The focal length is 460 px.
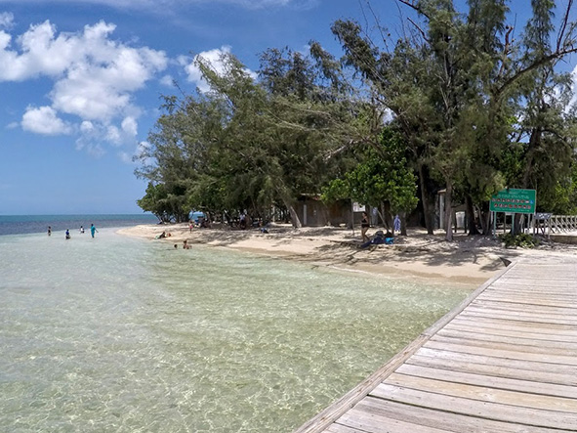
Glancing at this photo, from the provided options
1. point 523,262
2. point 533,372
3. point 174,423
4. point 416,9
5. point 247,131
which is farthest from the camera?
point 247,131

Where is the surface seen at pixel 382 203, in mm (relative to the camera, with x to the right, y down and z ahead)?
(5184, -709, 25592)

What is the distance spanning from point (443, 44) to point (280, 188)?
14.7 metres

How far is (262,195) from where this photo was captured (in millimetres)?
32133

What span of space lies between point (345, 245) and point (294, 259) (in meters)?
3.44

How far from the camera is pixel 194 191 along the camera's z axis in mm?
39523

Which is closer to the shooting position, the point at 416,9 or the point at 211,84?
the point at 416,9

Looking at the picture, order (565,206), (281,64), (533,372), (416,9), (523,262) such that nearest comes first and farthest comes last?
(533,372), (523,262), (416,9), (565,206), (281,64)

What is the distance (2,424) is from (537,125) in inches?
837

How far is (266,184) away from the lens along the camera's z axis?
31020mm

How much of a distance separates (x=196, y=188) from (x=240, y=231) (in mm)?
5657

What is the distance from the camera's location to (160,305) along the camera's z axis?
12.6 metres

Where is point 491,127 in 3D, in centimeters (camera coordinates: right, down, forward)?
(857, -376, 1951)

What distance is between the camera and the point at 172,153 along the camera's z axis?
45965 millimetres

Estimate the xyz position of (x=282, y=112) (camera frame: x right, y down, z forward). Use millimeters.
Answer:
(-372, -6423, 28553)

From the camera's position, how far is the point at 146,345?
29.5 feet

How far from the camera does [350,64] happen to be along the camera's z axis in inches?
1242

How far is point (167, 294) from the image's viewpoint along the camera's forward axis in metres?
14.1

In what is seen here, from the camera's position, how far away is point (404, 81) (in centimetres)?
2353

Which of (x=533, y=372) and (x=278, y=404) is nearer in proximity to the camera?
(x=533, y=372)

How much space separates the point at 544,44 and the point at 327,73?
18.1m

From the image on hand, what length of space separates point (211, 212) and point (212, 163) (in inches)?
375

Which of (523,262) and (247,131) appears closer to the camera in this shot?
(523,262)
